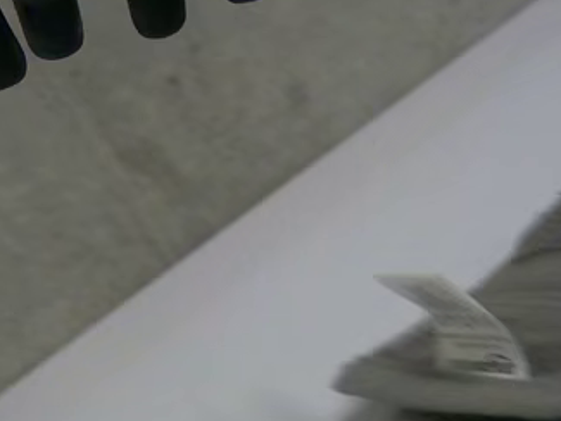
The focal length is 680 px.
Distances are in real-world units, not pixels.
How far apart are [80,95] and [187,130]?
0.109m

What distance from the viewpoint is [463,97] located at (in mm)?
675

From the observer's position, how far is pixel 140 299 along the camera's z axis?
635mm

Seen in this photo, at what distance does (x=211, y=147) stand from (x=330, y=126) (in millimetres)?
145

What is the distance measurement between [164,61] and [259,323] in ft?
1.056

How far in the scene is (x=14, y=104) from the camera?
60.2cm

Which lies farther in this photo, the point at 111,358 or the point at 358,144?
the point at 358,144

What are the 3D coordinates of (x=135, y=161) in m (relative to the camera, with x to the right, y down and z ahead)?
(-0.140, -0.047, 0.656)

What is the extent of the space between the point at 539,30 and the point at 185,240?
0.450m

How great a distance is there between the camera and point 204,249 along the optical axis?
26.44 inches

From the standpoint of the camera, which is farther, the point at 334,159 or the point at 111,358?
the point at 334,159

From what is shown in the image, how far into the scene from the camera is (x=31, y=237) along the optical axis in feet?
2.007

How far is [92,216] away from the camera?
0.638 m

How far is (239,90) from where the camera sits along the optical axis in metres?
0.706

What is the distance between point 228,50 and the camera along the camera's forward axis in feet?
2.294

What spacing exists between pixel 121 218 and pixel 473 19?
503mm

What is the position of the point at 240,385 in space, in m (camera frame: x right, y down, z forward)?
(-0.023, 0.103, 0.391)

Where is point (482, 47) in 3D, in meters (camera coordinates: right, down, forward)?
(0.241, -0.194, 0.828)

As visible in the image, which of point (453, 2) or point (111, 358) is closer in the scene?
point (111, 358)

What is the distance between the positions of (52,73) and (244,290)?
0.905ft

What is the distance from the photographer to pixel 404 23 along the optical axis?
804 mm
